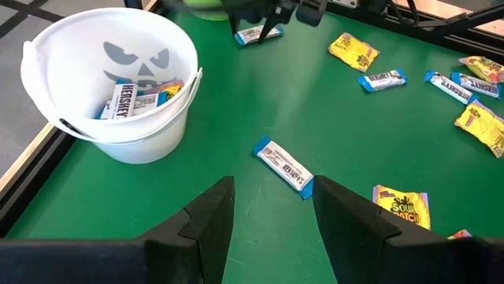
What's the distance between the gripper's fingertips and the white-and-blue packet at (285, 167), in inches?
Something like 8.6 inches.

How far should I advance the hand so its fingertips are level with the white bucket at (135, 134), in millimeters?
118 millimeters along the approach axis.

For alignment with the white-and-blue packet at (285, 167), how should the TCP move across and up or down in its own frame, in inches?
It's 1.2 inches right and 3.3 inches down.

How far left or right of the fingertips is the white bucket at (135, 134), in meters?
Around 0.116 meters left.

